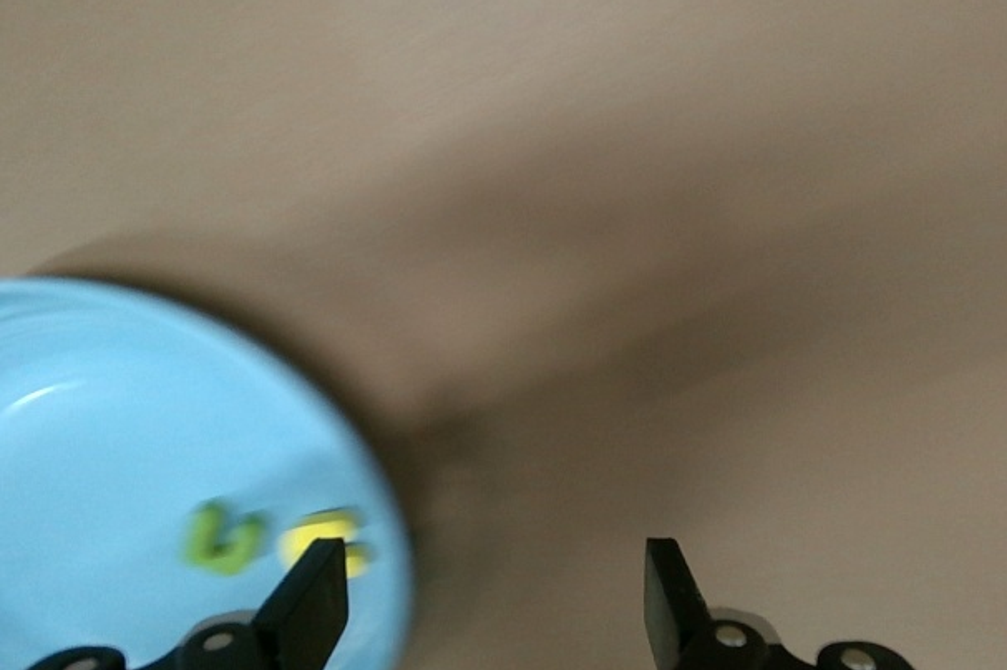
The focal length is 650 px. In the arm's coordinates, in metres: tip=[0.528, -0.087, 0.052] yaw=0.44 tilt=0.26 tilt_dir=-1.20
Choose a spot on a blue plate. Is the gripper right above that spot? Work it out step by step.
Blue plate: at (175, 465)
Spot straight below the gripper: (507, 445)
Error right in the picture ≈ -0.113 m
Error up in the picture ≈ -0.003 m
Picture right, in the arm's axes = (cos(yaw), sin(yaw)) = (cos(0.44), sin(0.44)) = (0.905, 0.426)
Picture up, in the arm's axes = (-sin(yaw), cos(yaw)) = (-0.426, 0.905)
Move = error right × picture right + error up × picture up = -0.113 × (0.905, 0.426) + (-0.003) × (-0.426, 0.905) = (-0.101, -0.051) m
Target = tip + move = (0.528, -0.087) + (-0.101, -0.051) = (0.427, -0.138) m
Distance to move = √((-0.101)² + (-0.051)²) = 0.113 m
Lined up (within 0.02 m)? 0.113 ≥ 0.02, so no
